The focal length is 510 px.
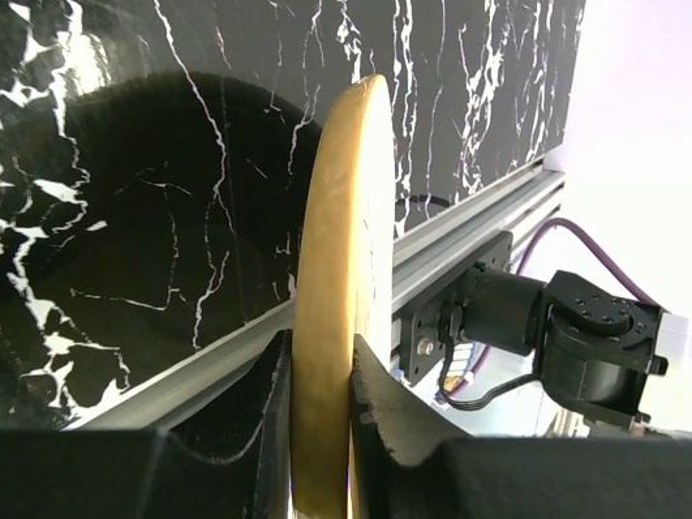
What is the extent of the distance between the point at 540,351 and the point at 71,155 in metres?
0.34

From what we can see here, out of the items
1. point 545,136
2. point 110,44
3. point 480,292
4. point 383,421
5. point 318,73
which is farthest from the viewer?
point 545,136

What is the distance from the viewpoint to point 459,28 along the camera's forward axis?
1.098ft

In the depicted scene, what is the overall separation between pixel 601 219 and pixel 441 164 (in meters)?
0.39

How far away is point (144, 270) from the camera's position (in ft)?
0.59

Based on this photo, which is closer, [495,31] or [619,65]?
[495,31]

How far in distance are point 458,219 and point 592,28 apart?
313 millimetres

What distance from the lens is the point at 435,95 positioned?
0.33 meters

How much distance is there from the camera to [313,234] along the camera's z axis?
0.12m

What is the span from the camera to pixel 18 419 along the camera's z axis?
0.15m

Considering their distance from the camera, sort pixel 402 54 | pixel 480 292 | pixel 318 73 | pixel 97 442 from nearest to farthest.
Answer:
pixel 97 442 < pixel 318 73 < pixel 402 54 < pixel 480 292

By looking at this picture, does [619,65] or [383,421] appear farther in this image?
[619,65]

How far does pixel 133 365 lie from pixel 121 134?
8.3 centimetres

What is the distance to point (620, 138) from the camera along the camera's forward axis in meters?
0.60

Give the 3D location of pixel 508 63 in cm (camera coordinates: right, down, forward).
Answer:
(13.1, -15.7, 41.7)

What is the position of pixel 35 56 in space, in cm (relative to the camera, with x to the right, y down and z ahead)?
(-8.5, -5.5, 13.7)

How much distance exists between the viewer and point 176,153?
0.593 feet

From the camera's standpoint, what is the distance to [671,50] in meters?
0.54

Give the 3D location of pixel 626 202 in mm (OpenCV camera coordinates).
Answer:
(339, -68, 625)

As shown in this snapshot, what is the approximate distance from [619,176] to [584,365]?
1.192ft

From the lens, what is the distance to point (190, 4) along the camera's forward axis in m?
0.17

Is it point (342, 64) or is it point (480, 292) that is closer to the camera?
point (342, 64)

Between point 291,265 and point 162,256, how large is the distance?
0.07 meters
